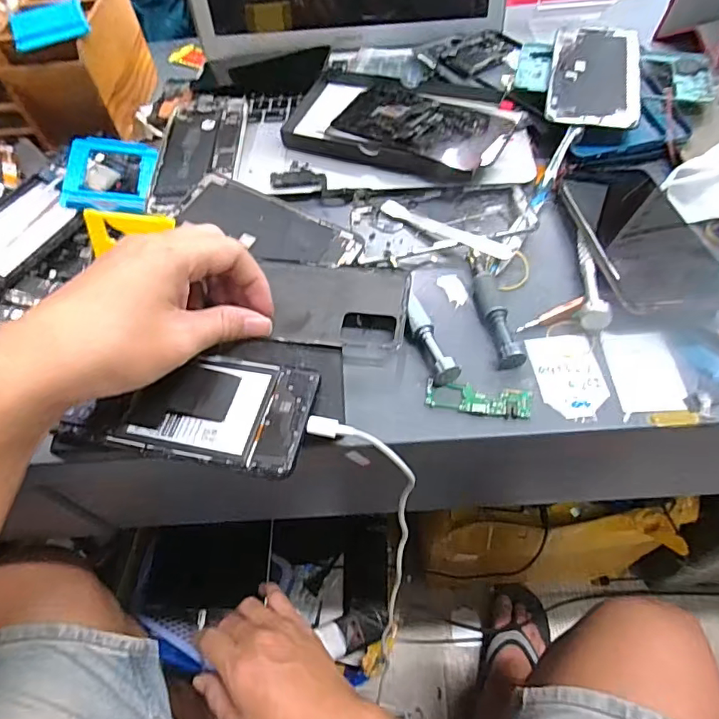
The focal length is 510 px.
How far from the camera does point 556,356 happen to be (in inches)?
13.19

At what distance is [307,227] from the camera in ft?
1.354

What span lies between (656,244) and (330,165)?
48.1 cm

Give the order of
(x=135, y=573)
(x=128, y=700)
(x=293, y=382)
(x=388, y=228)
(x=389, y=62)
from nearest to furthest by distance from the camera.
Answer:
(x=293, y=382)
(x=388, y=228)
(x=128, y=700)
(x=389, y=62)
(x=135, y=573)

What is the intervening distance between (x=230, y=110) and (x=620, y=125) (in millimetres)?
347

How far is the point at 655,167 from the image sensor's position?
0.425m

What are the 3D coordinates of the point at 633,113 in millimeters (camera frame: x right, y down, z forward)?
(225, -203, 419)

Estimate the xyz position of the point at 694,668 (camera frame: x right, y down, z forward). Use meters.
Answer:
(0.272, 0.251, 0.414)

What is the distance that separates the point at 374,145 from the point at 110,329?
28.2 centimetres

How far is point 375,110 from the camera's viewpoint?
0.453 meters

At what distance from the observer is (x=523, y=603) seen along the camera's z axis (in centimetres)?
89.0

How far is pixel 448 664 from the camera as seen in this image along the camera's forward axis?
859 millimetres

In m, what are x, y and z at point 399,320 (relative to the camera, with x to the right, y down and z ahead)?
(0.027, -0.026, 0.341)

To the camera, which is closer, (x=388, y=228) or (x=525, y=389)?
(x=525, y=389)

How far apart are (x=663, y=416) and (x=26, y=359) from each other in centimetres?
34.9

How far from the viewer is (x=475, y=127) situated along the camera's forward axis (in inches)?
16.52

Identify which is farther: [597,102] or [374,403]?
[597,102]

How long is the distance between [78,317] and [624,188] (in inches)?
24.52

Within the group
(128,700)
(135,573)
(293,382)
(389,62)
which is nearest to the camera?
(293,382)

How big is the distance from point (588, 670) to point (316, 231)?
44.5cm

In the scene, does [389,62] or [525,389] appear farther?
[389,62]

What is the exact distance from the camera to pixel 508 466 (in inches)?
27.79

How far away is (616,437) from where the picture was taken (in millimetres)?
588
